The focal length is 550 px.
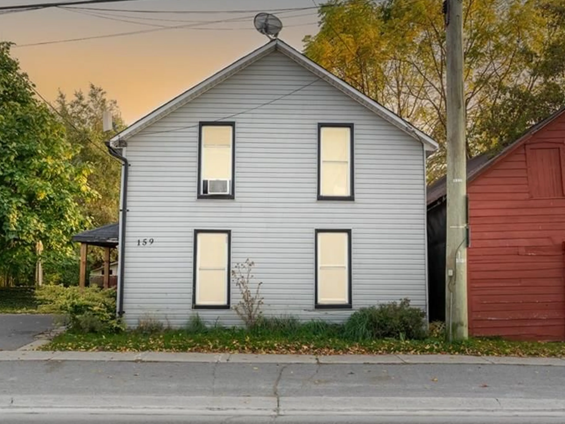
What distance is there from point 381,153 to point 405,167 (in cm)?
74

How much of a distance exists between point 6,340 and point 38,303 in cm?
983

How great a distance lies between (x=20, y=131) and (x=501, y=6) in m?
21.6

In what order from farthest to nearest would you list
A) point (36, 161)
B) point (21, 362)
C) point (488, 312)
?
point (36, 161) → point (488, 312) → point (21, 362)

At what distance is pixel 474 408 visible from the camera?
793cm

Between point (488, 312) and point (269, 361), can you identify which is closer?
point (269, 361)

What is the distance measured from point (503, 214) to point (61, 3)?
11384mm

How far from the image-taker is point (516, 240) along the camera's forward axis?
14.2 m

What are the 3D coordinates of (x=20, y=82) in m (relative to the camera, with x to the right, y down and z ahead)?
(-12.33, -6.12, 25.70)

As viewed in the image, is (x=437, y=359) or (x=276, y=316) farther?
(x=276, y=316)

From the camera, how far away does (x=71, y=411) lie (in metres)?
7.62

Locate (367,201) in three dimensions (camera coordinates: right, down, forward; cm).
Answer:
(227, -28, 1470)

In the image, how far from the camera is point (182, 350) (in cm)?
1159

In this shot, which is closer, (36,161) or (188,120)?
(188,120)

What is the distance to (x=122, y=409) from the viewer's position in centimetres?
773

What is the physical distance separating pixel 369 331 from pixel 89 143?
30.7m

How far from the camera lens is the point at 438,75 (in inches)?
1041

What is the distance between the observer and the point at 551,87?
22034 millimetres

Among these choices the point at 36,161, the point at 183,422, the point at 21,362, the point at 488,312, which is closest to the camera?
the point at 183,422

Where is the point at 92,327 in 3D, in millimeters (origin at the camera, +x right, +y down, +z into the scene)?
(-4675, 2846, 13487)

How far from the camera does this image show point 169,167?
14523mm

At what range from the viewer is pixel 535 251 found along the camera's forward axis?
14175 millimetres

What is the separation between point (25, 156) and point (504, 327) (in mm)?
19059
